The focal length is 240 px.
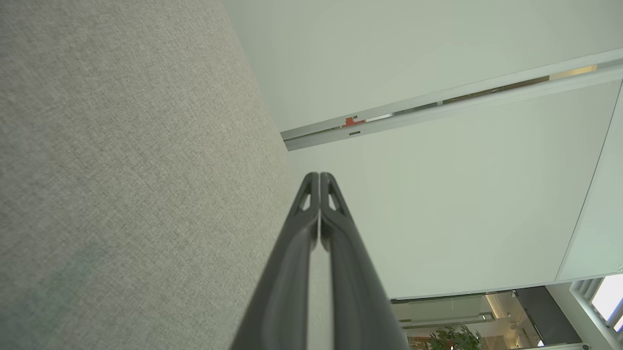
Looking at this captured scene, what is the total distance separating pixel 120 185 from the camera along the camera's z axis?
149mm

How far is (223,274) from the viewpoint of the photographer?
0.218 metres

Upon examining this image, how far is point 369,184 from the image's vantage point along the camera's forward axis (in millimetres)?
850

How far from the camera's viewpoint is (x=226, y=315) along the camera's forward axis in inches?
8.33

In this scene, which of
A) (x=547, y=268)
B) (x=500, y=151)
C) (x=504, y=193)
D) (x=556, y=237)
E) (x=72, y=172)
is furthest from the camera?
(x=547, y=268)

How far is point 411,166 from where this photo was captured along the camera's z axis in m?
0.794

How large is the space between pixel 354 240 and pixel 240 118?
271 millimetres

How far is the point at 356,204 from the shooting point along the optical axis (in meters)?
0.900

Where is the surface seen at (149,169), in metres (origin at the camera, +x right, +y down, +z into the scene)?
(-0.116, 0.002, 0.169)

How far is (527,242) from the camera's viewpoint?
2.982 ft

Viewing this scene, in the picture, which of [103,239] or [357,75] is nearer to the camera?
[103,239]

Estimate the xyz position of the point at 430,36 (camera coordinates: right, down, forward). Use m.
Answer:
(0.300, -0.331, 0.592)

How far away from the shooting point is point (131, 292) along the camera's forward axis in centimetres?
14.4

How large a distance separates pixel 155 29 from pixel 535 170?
103.0cm

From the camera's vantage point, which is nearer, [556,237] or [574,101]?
[574,101]

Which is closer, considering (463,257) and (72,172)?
(72,172)

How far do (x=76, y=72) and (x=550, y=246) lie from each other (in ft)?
4.579

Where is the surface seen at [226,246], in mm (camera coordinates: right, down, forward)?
(-82, 77, 230)

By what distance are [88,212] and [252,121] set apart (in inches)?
9.07

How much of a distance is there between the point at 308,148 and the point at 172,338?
0.671 m

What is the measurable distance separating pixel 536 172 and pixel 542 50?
1.287ft

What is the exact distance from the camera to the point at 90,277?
0.125 metres

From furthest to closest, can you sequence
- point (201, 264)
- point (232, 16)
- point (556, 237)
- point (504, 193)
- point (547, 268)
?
point (547, 268) > point (556, 237) > point (504, 193) > point (232, 16) > point (201, 264)
